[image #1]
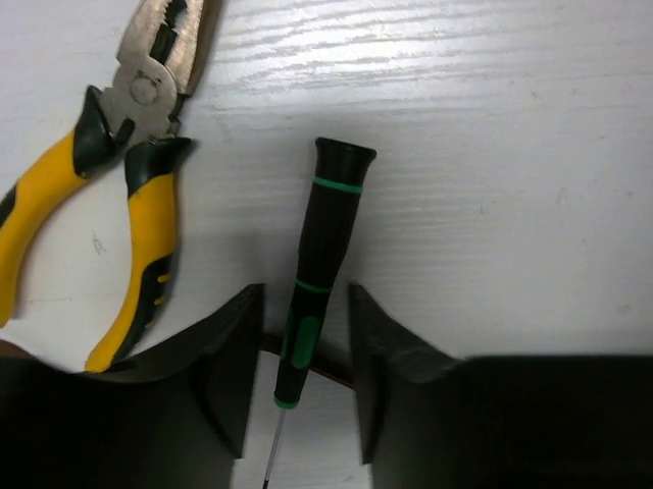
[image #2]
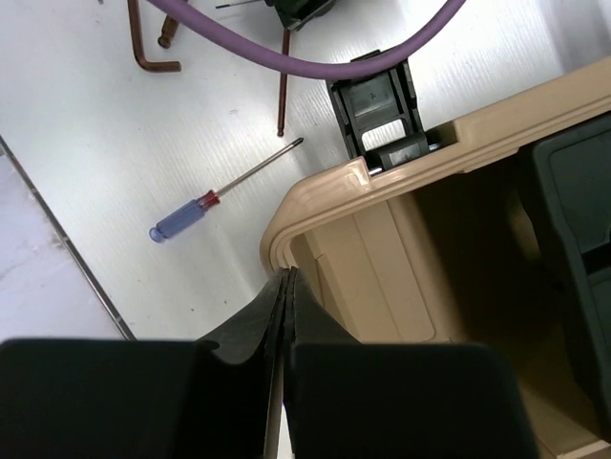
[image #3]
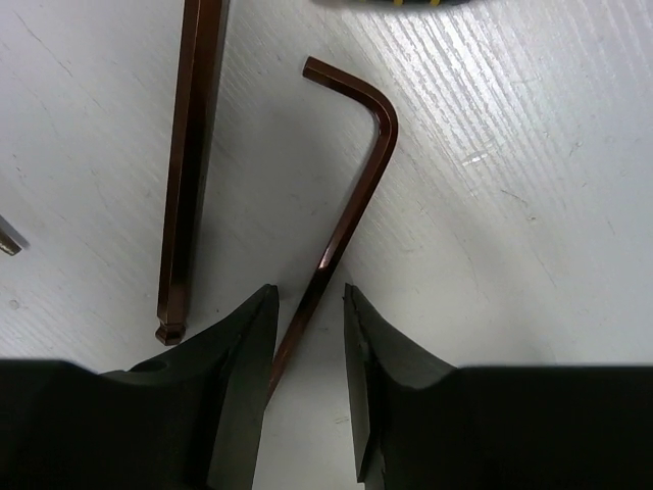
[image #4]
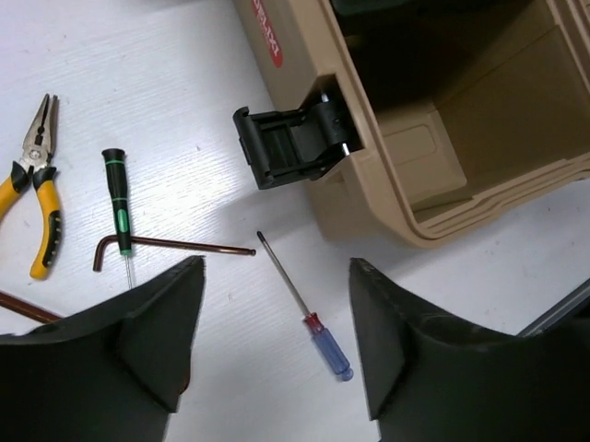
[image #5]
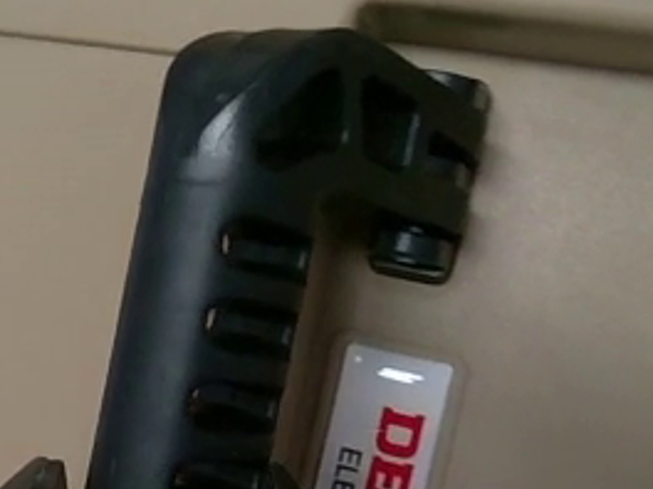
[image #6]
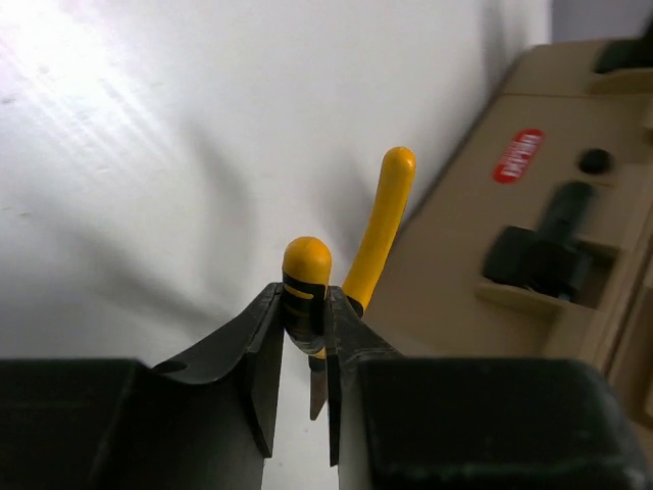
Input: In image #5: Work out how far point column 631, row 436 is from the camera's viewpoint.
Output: 6.6 inches or so.
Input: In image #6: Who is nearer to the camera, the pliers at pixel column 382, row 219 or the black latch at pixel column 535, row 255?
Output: That's the pliers.
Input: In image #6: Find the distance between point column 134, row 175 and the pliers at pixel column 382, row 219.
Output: roughly 4.5 inches
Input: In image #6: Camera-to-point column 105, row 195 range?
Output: I'd say 6.8 inches.
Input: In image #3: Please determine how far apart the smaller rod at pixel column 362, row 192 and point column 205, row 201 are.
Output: Straight line: 2.1 inches.
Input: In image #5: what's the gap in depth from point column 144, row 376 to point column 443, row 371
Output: 2.1 inches more distance.
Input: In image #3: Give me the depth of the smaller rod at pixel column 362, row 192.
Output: Somewhere near 5.1 inches.
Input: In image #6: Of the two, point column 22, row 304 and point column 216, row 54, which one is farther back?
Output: Point column 216, row 54 lies farther out.
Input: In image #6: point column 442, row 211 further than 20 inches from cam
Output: No.
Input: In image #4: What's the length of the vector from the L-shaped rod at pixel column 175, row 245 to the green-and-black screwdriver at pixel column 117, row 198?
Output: About 2.6 inches.
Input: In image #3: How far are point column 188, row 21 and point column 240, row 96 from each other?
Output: Roughly 0.9 inches in a straight line.
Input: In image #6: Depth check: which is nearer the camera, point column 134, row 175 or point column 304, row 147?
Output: Point column 134, row 175 is nearer.
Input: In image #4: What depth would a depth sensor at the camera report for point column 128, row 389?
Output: Approximately 3.2 inches.
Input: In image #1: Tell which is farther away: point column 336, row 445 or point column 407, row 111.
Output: I think point column 336, row 445.
